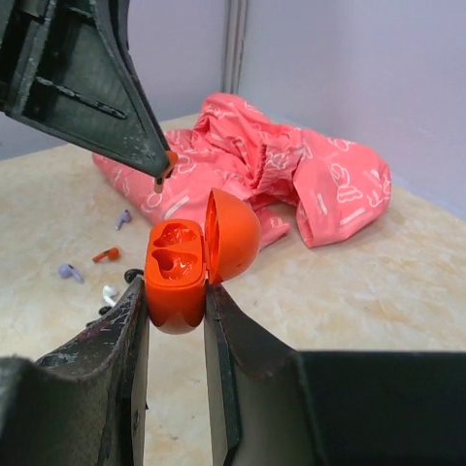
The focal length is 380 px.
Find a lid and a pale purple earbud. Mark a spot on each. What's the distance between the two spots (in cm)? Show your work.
Lid: pixel (232, 223), depth ≈ 12.0 cm
Pale purple earbud: pixel (68, 271), depth ≈ 44.0 cm
Difference in the image plane ≈ 16.2 cm
Depth difference = 44.0 − 12.0 = 32.0 cm
Straight-line distance = √(difference in the image plane² + depth difference²) = √(16.2² + 32.0²) = 35.9 cm
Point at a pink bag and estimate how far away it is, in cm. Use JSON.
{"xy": [335, 182], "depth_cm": 51.8}
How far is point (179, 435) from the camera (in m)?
0.310
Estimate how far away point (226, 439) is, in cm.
7.3
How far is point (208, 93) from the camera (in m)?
0.893
